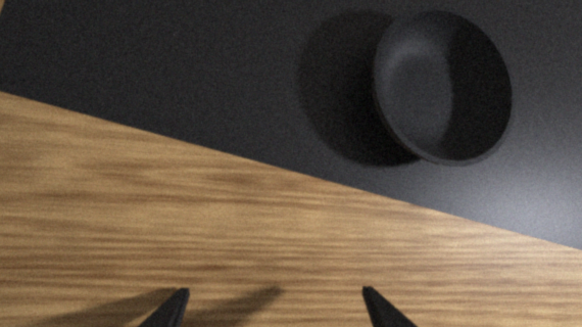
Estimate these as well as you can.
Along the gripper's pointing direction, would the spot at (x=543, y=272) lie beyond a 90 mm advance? no
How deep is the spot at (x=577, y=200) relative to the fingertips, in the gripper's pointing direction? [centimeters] 7.6 cm
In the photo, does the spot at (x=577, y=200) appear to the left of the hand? no
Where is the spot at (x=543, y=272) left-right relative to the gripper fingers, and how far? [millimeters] right: 164 mm
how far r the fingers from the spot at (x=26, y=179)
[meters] 0.119 m
